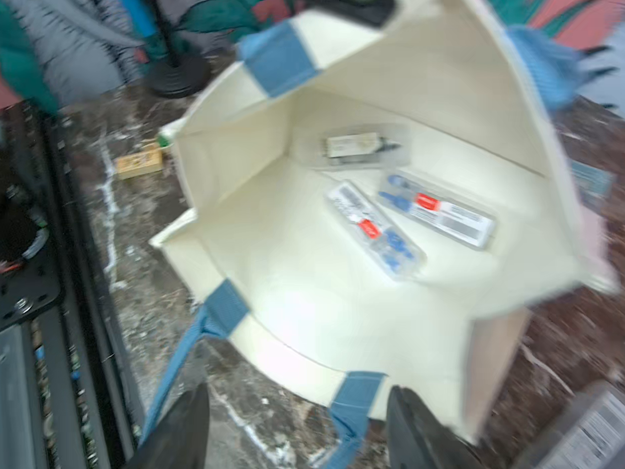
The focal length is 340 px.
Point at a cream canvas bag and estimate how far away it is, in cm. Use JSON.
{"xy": [313, 309], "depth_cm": 33.4}
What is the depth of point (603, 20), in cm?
46.5
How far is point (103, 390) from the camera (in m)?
0.32
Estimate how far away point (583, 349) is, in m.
0.32
